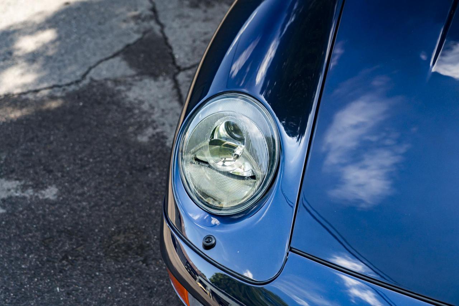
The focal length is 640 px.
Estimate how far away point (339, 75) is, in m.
1.052
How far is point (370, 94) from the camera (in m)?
1.037
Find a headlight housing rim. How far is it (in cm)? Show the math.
Location: (188, 131)
Endpoints: (223, 214), (233, 91)
Span in pixels = √((233 − 223)² + (214 − 91)²) = 123 px
Physical span ≈ 20.0 cm
Depth = focal length × physical span / span in pixels = 640 × 20.0 / 123 = 104.1 cm
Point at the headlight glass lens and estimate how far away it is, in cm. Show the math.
Location: (229, 154)
Endpoints: (215, 212), (242, 95)
Span in pixels = √((242 − 215)² + (212 − 95)²) = 120 px
Physical span ≈ 19.8 cm
Depth = focal length × physical span / span in pixels = 640 × 19.8 / 120 = 105.6 cm
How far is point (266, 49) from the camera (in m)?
1.104
